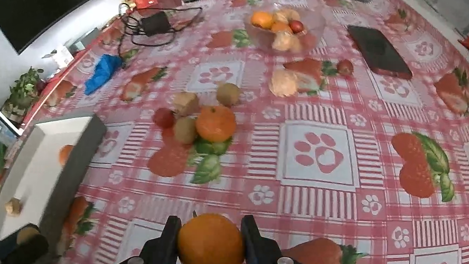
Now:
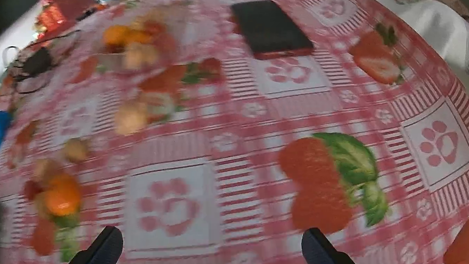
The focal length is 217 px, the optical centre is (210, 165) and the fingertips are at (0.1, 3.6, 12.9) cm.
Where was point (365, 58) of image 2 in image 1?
[445, 92]
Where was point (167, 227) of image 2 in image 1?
[319, 165]
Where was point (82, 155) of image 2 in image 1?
[236, 99]
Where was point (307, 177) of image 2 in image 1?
[409, 158]
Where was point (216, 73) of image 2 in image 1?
[346, 73]
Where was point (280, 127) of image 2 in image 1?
[392, 121]
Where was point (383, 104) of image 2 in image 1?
[454, 127]
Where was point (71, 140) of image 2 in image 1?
[228, 84]
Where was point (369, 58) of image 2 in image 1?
[447, 93]
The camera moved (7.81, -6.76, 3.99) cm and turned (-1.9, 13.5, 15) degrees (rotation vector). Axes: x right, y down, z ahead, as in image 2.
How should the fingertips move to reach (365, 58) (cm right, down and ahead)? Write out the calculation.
Match in image 1: (445, 92)
Lens distortion: too large to triangulate
Depth by eye ≈ 18.0 cm
Right of the camera ≈ 18.0 cm
Down from the camera ≈ -12.5 cm
Offset = (right, down, depth) - fingertips = (18.0, -12.5, 18.0) - (0.1, 3.6, 12.9) = (17.9, -16.1, 5.1) cm
Is that point where the fingertips would close? no
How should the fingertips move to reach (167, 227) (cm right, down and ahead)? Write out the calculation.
Match in image 1: (319, 165)
Lens distortion: too large to triangulate
Depth by eye ≈ 14.6 cm
Right of the camera ≈ -3.1 cm
Down from the camera ≈ 4.3 cm
Offset = (right, down, depth) - fingertips = (-3.1, 4.3, 14.6) - (0.1, 3.6, 12.9) = (-3.2, 0.7, 1.7) cm
Is that point where the fingertips would close? maybe
